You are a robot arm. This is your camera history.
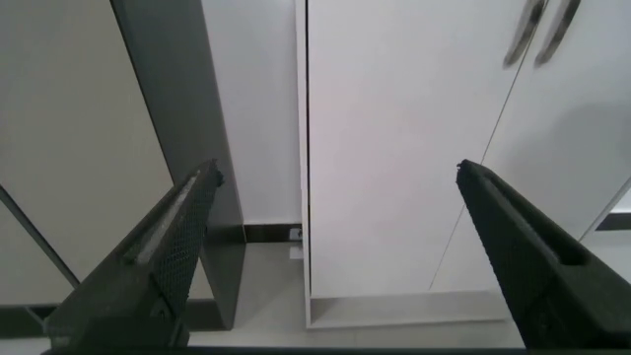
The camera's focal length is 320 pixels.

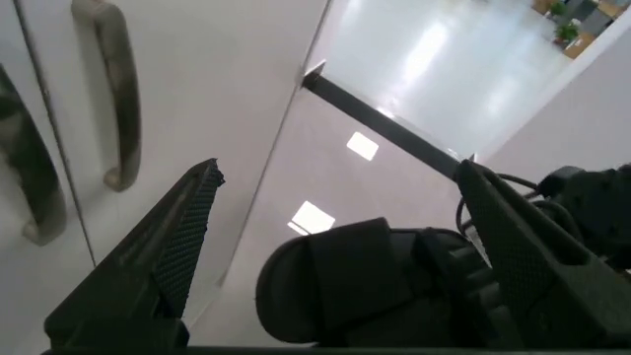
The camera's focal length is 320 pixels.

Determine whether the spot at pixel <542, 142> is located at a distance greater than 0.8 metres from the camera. yes
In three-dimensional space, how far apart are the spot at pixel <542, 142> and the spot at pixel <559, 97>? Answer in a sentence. The vector from the spot at pixel <542, 142> to the spot at pixel <559, 97> has a length of 0.141 metres.
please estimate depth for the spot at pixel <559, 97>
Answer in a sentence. The distance from the camera to the spot at pixel <559, 97> is 0.920 metres.
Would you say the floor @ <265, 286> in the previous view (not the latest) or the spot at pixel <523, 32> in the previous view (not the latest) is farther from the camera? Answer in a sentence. When the floor @ <265, 286> in the previous view (not the latest) and the spot at pixel <523, 32> in the previous view (not the latest) are compared by camera distance, the farther is the floor @ <265, 286> in the previous view (not the latest).
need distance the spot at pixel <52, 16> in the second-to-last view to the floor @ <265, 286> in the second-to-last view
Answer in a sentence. The vector from the spot at pixel <52, 16> in the second-to-last view to the floor @ <265, 286> in the second-to-last view has a length of 0.591 metres.
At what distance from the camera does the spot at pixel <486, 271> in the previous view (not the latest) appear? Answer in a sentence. The camera is separated from the spot at pixel <486, 271> in the previous view (not the latest) by 0.569 metres.
